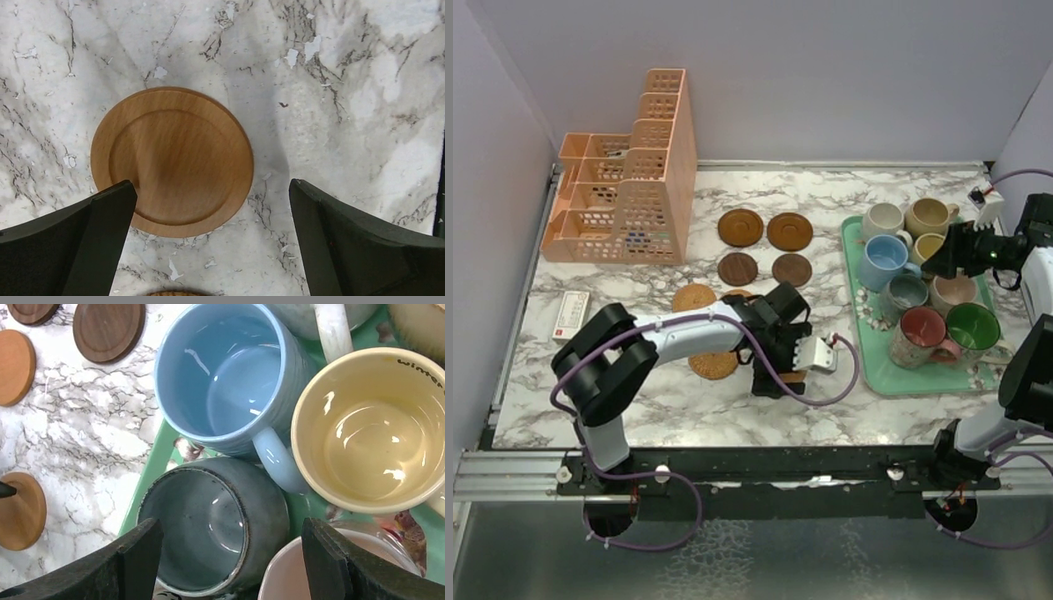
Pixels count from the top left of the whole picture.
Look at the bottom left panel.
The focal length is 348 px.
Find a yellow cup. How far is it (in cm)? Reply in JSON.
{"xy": [378, 432], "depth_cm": 25.0}
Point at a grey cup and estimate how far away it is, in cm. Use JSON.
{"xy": [211, 520], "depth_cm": 29.2}
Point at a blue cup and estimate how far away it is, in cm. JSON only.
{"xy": [224, 375], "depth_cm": 28.8}
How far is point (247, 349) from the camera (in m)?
0.28
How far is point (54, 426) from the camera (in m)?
0.38
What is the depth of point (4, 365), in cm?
40.5
